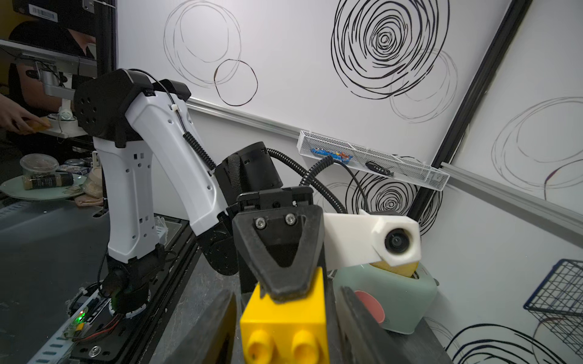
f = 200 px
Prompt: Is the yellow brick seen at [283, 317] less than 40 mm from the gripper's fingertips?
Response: Yes

